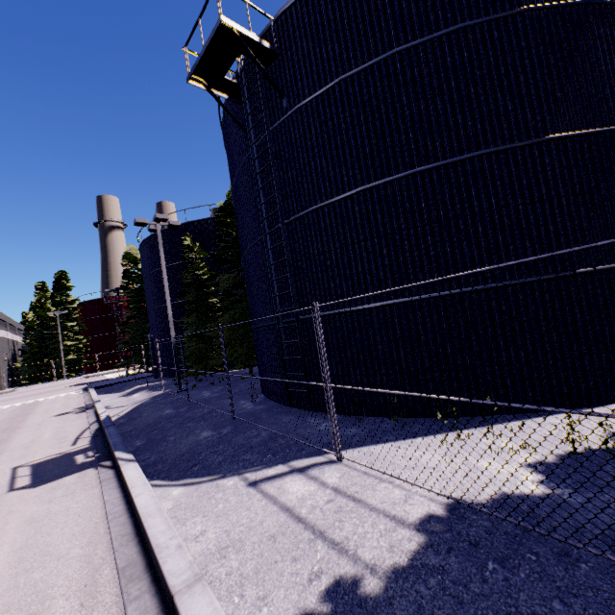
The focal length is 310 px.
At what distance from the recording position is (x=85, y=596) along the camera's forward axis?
3789 millimetres

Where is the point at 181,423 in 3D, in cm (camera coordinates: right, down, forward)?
(-458, 420, 1116)

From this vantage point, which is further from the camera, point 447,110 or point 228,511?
point 447,110

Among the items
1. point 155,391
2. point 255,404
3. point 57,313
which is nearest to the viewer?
point 255,404

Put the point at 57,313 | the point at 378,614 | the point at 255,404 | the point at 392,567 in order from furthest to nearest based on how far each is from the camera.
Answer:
the point at 57,313 > the point at 255,404 > the point at 392,567 > the point at 378,614

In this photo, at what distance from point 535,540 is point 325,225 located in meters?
7.61

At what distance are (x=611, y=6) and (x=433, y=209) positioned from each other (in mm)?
6351

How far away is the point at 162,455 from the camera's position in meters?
8.70

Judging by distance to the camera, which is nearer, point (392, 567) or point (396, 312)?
point (392, 567)

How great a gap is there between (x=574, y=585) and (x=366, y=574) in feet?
6.46

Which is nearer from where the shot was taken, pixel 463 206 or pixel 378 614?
pixel 378 614

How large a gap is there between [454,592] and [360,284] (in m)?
6.28

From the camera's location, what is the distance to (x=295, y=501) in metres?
5.14

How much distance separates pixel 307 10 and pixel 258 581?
12979mm

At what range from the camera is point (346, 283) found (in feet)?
28.0

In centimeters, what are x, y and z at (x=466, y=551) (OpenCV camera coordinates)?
(178, 273, 345)

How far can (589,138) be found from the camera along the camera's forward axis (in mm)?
7004

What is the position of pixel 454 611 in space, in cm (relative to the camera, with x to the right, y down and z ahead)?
(136, 283, 286)

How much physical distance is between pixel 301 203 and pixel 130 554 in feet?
28.3

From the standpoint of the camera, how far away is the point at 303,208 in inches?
366

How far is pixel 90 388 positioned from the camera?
25312 mm

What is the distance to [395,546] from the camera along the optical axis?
12.3 feet

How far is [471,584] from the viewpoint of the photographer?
306 centimetres
